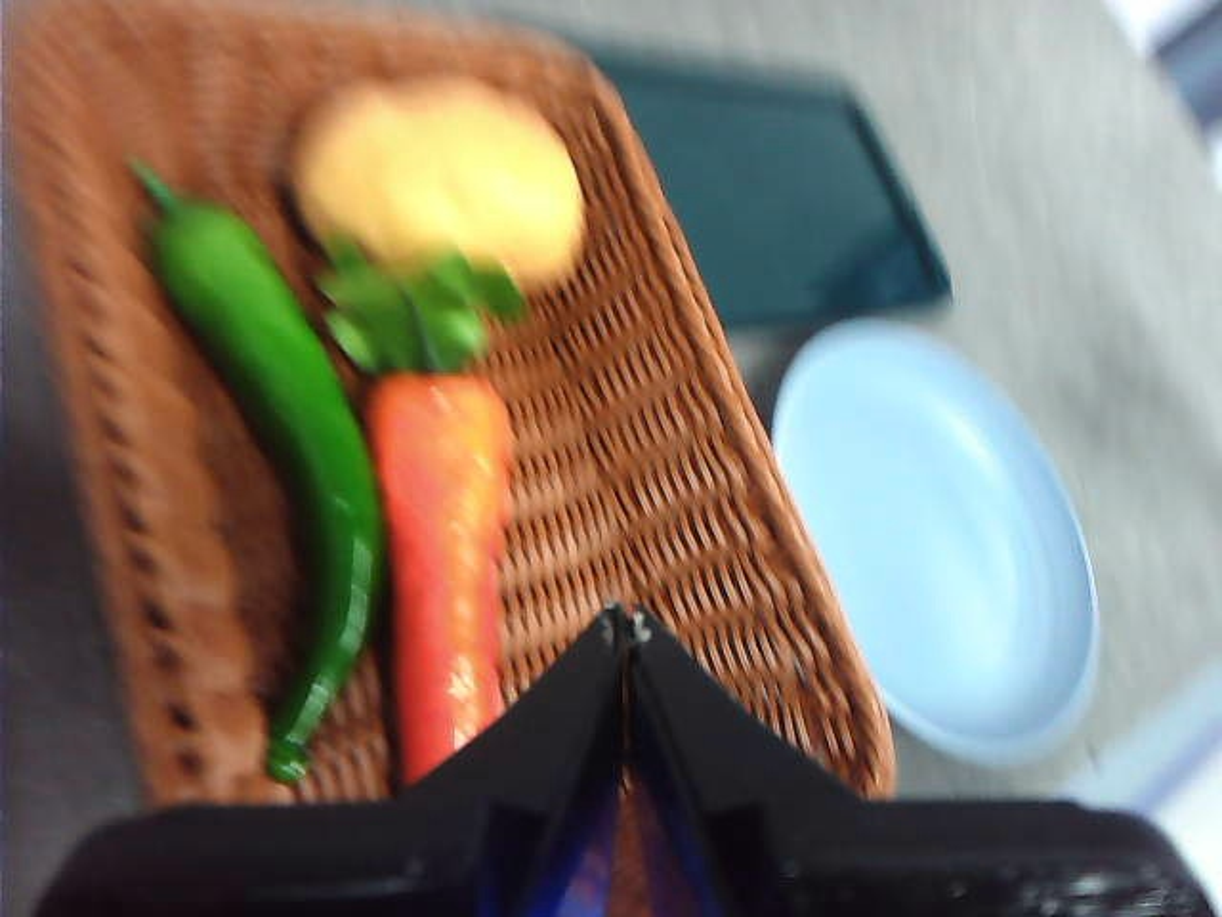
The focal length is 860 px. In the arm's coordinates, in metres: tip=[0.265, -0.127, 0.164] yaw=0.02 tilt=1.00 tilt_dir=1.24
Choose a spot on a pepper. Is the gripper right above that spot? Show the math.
Pepper: at (289, 440)
Spot straight below the gripper: (370, 804)
Offset right in the image ≈ -0.046 m
Offset up in the image ≈ 0.084 m
Image right, in the arm's axes = (cos(yaw), sin(yaw)) = (cos(0.02), sin(0.02)) = (1.000, 0.020)
Image up, in the arm's axes = (-sin(yaw), cos(yaw)) = (-0.020, 1.000)
Move = offset right × image right + offset up × image up = -0.046 × (1.000, 0.020) + 0.084 × (-0.020, 1.000) = (-0.048, 0.083) m
Goal = tip + move = (0.265, -0.127) + (-0.048, 0.083) = (0.217, -0.044) m
Distance to move = √((-0.048)² + 0.083²) = 0.096 m
Lined up (within 0.02 m)? 0.096 ≥ 0.02, so no
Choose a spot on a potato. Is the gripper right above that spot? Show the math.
Potato: at (443, 176)
Spot straight below the gripper: (370, 804)
Offset right in the image ≈ -0.024 m, after correcting for the viewing angle (in raw pixels, the point is right of the landing spot)
Offset up in the image ≈ 0.165 m
Image right, in the arm's axes = (cos(yaw), sin(yaw)) = (cos(0.02), sin(0.02)) = (1.000, 0.020)
Image up, in the arm's axes = (-sin(yaw), cos(yaw)) = (-0.020, 1.000)
Move = offset right × image right + offset up × image up = -0.024 × (1.000, 0.020) + 0.165 × (-0.020, 1.000) = (-0.027, 0.165) m
Goal = tip + move = (0.265, -0.127) + (-0.027, 0.165) = (0.238, 0.038) m
Distance to move = √((-0.027)² + 0.165²) = 0.167 m
Lined up (within 0.02 m)? 0.167 ≥ 0.02, so no
